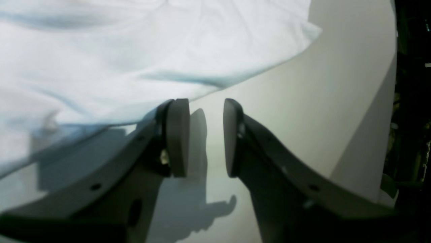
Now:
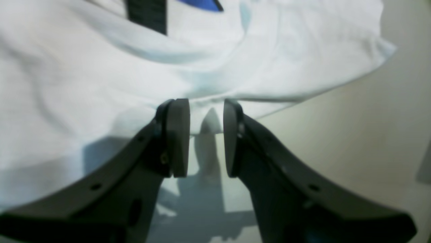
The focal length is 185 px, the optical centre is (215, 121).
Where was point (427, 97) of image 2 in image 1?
[335, 113]
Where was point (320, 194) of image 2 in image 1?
on the gripper
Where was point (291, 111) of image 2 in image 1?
hidden
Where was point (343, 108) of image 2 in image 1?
hidden
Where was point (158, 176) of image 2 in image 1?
on the gripper
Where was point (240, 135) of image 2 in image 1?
on the gripper
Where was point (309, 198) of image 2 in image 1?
on the gripper
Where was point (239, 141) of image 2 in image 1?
on the gripper
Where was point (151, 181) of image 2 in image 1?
on the gripper
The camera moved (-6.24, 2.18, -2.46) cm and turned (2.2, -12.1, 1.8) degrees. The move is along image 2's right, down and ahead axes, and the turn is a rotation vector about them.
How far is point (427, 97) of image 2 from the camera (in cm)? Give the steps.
Match in image 1: (335, 113)
Lens distortion: too large to triangulate
Depth by eye ≈ 21.9 cm
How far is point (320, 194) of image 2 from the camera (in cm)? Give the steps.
Match in image 1: it moves with the camera, so can't triangulate
Depth by eye ≈ 5.1 cm
